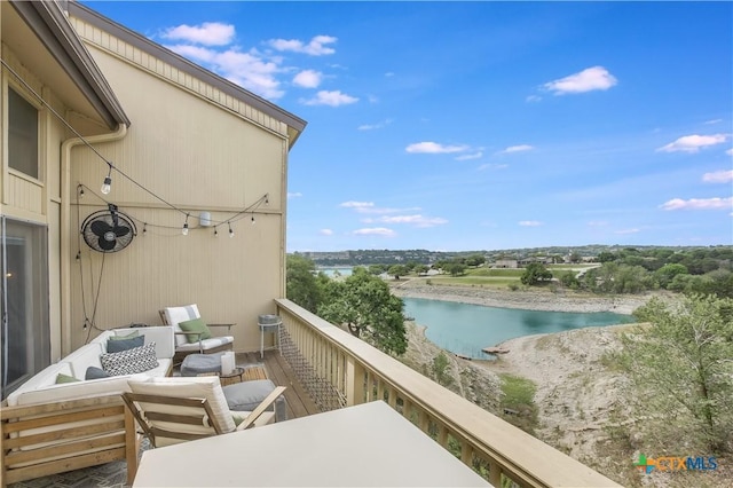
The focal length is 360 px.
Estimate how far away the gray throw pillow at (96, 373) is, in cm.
303.3
